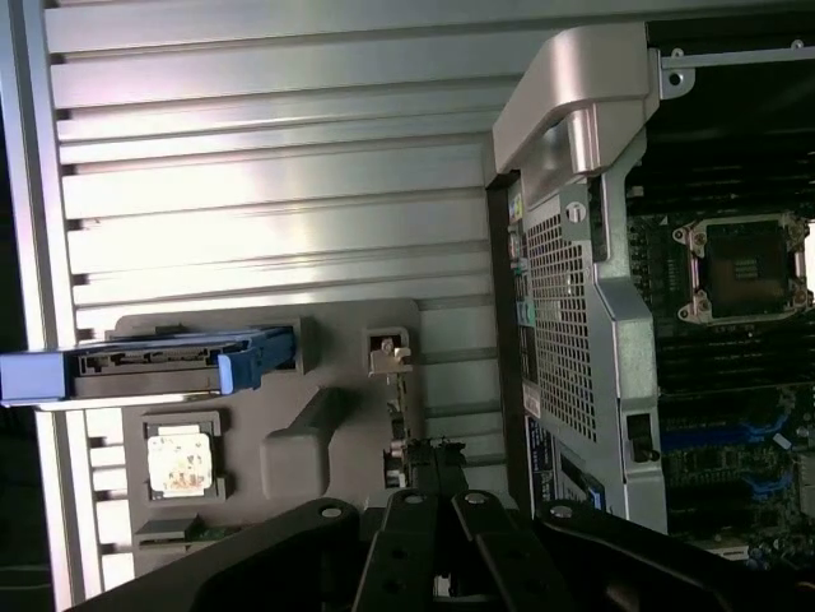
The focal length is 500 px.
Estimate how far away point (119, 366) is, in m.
0.21
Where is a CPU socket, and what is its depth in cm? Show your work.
Location: (745, 260)
Edge pixels: (689, 273), (803, 265)
Size in the image = sqrt((803 - 689)^2 + (273 - 265)^2) = 114 px
True size: about 8.2 cm
Distance = focal length * true size / size in the image = 500 * 8.2 / 114 = 36.0 cm
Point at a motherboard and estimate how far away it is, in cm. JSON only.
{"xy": [720, 213], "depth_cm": 35.3}
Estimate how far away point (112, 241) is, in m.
0.36
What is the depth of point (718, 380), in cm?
35.5
